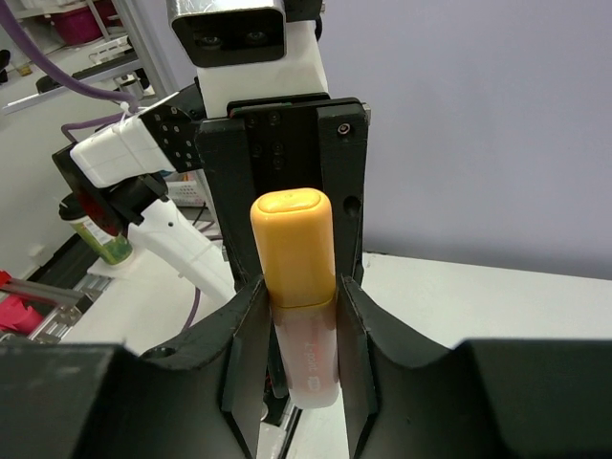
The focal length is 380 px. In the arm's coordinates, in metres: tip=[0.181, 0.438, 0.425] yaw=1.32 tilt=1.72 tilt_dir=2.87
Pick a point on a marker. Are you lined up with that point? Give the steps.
Marker: at (295, 249)
Going straight down, the gripper lands: below the picture
Error right in the picture: about 0.004 m
Error up in the picture: about -0.017 m (measured parallel to the ground, though from here the point appears above the landing spot)
Picture right, in the arm's axes = (cos(yaw), sin(yaw)) = (cos(1.32), sin(1.32)) = (0.248, 0.969)
Picture up, in the arm's axes = (-sin(yaw), cos(yaw)) = (-0.969, 0.248)
Move = error right * picture right + error up * picture up = 0.004 * (0.248, 0.969) + (-0.017) * (-0.969, 0.248) = (0.017, 0.000) m
Goal = tip + move = (0.181, 0.438) + (0.017, 0.000) = (0.198, 0.438) m
Distance to move = sqrt(0.017^2 + 0.000^2) = 0.017 m
Lined up (within 0.02 m)? 0.017 < 0.02, so yes
